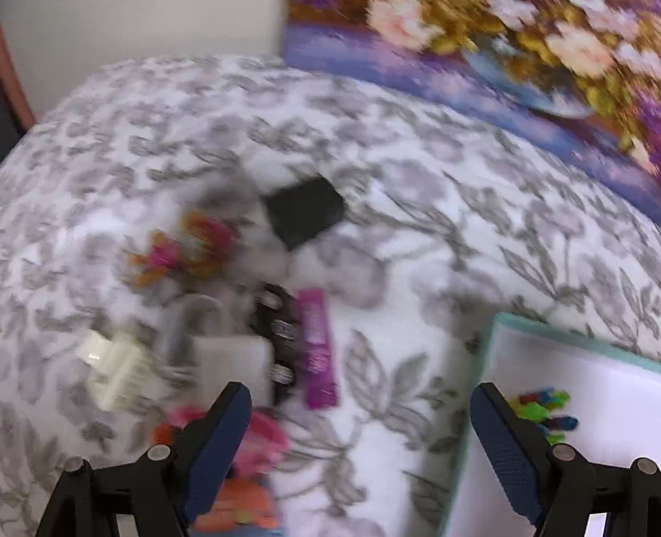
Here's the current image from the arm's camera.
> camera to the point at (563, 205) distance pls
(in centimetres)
27.4
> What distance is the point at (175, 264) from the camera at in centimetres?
20.9
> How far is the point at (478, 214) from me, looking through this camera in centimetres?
26.0
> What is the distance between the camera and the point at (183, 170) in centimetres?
29.0
